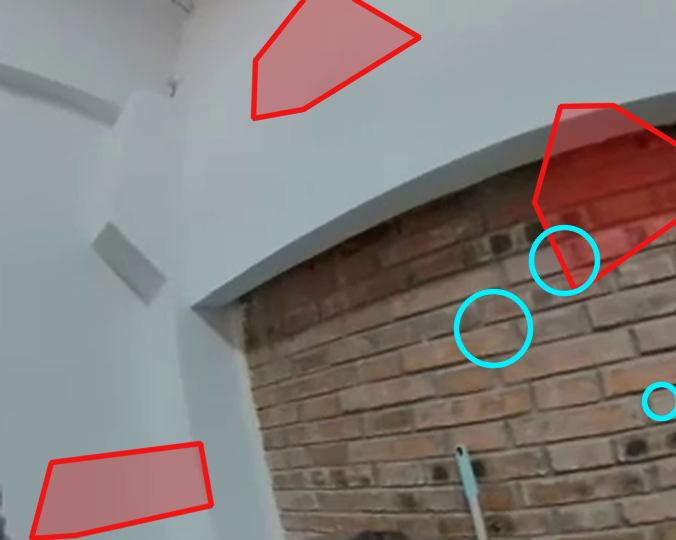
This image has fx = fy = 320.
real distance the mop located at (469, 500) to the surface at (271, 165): 0.803 metres
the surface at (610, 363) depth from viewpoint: 0.412 metres
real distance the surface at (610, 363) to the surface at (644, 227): 0.247 metres
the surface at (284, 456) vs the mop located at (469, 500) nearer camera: the mop located at (469, 500)
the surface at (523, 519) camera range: 0.407 metres
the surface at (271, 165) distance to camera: 0.763 metres
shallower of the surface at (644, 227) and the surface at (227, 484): the surface at (644, 227)
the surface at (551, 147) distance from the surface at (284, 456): 0.900 metres
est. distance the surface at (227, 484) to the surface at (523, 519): 0.696 metres
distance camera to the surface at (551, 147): 0.490 metres
